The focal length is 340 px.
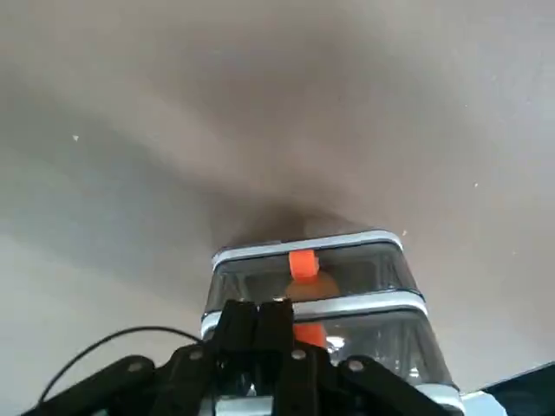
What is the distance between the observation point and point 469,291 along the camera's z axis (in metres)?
0.26

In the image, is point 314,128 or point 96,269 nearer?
point 314,128

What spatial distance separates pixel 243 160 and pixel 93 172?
8.8 centimetres

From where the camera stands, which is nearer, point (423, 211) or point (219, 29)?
point (219, 29)

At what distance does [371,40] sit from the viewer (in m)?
0.15

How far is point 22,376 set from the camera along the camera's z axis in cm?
35.8

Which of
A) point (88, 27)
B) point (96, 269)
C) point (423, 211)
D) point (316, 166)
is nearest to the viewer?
point (88, 27)

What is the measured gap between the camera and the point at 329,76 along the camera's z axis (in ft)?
0.52

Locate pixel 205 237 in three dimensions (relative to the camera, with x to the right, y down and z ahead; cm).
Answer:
(-5.0, 1.7, 22.6)

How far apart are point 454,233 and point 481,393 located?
0.28 m

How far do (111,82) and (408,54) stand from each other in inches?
5.52

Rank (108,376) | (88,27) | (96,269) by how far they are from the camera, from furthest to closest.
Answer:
1. (96,269)
2. (88,27)
3. (108,376)

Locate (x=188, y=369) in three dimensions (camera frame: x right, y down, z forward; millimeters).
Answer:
(-26, 45, 95)

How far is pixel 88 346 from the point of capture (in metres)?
0.32

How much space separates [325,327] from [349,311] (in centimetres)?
1.6

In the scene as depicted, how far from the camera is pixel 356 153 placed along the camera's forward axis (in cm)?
18.5

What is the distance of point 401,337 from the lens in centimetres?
16.9

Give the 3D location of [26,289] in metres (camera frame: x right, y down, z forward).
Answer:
(-0.201, 0.062, 0.263)

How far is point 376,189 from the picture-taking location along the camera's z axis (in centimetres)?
20.0

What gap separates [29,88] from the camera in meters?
0.16

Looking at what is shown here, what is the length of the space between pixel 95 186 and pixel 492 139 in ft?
0.74

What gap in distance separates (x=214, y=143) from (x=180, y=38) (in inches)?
2.08

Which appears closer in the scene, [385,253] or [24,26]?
[24,26]
